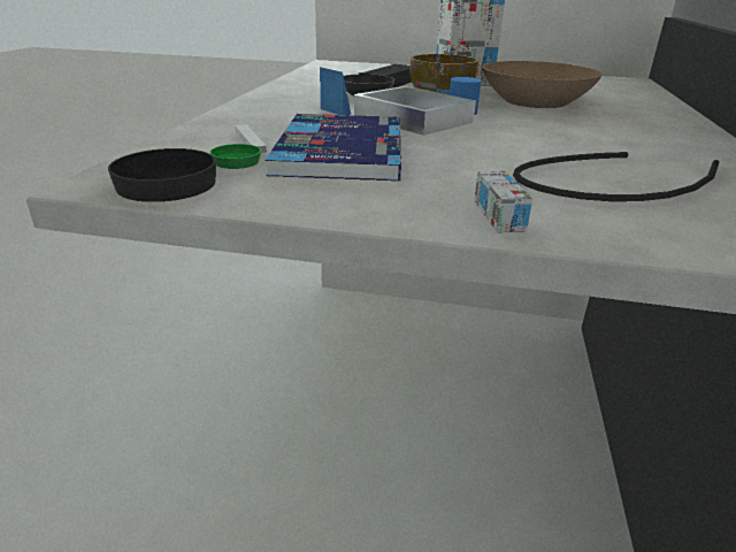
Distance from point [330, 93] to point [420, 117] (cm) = 15.6 cm
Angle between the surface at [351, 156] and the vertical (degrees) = 89°
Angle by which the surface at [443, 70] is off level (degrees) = 87°
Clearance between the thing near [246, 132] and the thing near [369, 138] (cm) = 1.5 cm
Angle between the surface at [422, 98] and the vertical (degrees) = 1°
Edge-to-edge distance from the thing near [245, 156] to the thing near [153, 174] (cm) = 1.4 cm
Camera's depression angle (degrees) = 30°
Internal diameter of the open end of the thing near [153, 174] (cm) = 8.8 cm
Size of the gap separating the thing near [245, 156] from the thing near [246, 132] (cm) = 0.7 cm
